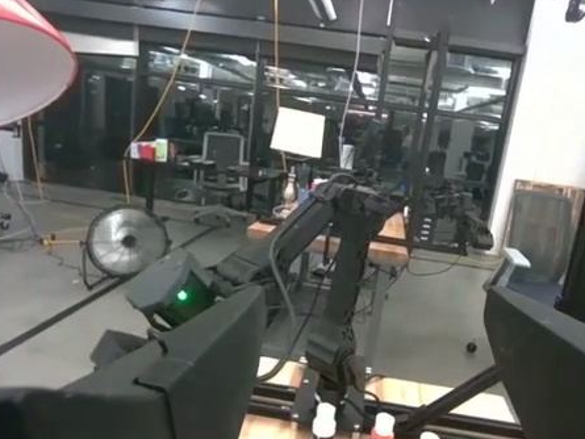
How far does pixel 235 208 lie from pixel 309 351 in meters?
4.38

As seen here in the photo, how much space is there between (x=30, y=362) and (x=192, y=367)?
2702 millimetres

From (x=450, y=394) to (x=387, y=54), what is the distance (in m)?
4.21

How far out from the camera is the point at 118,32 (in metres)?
4.90

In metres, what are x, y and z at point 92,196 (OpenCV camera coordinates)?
(-2.252, -0.259, 5.157)

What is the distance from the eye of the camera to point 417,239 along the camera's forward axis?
207.7 cm

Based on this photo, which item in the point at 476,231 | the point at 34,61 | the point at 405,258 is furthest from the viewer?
the point at 405,258

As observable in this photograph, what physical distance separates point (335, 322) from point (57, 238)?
4.05 meters

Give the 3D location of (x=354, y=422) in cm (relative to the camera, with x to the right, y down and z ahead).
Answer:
(10.5, 34.5, 70.6)

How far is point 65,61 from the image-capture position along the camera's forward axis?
266 millimetres

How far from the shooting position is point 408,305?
3262 mm

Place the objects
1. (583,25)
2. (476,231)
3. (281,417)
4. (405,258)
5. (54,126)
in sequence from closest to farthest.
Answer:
1. (281,417)
2. (476,231)
3. (405,258)
4. (583,25)
5. (54,126)

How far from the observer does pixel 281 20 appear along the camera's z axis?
4.56 m

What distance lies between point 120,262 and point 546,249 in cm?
302.6

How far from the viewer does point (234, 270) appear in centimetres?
53.4

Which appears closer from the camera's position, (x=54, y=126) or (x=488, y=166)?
(x=488, y=166)

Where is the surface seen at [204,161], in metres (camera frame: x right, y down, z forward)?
(-0.916, -0.619, 4.683)

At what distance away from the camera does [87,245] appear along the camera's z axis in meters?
3.24

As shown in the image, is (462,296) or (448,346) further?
(462,296)

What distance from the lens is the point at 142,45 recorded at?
15.963ft

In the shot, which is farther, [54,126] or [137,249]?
[54,126]

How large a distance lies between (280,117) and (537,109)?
10.400ft

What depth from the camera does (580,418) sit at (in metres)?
0.07
